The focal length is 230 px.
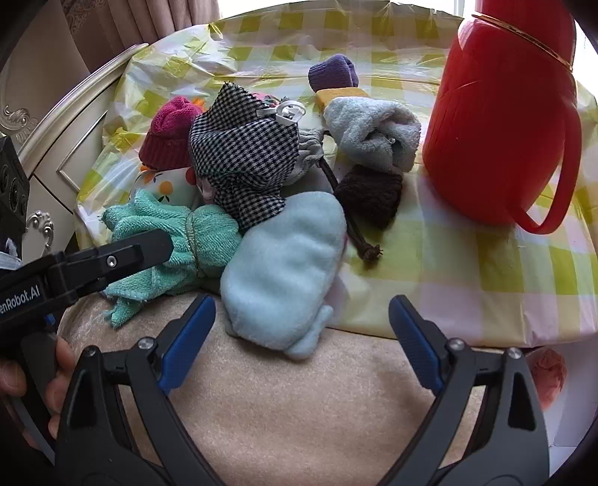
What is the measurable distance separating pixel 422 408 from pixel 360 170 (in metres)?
0.173

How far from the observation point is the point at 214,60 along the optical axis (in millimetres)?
388

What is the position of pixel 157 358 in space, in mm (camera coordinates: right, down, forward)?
(-52, 45, 60)

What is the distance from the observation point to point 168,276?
5.16 inches

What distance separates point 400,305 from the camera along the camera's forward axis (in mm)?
101

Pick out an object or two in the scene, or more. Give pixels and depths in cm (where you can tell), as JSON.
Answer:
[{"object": "green towel", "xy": [179, 239], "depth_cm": 13.6}, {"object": "cream cabinet", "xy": [49, 168]}, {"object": "brown knit pouch", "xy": [370, 194], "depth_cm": 16.6}, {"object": "tall red thermos", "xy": [501, 112]}, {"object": "white box", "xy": [561, 411]}, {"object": "yellow-checked plastic cover", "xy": [467, 269], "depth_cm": 14.8}]

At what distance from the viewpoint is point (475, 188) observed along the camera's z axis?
0.464 feet

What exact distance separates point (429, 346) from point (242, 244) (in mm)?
121

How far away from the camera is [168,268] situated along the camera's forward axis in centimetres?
13.2

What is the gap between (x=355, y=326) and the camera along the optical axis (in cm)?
14.3

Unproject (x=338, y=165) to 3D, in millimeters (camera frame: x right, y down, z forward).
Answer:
(36, -66, 221)

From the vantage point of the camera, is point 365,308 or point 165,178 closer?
point 365,308

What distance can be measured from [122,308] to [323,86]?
349 millimetres

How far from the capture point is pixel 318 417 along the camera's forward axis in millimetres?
81

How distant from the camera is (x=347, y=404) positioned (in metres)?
0.085

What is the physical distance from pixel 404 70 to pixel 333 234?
41.7 centimetres

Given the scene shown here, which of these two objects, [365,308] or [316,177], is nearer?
[365,308]

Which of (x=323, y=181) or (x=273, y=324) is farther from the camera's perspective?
(x=323, y=181)
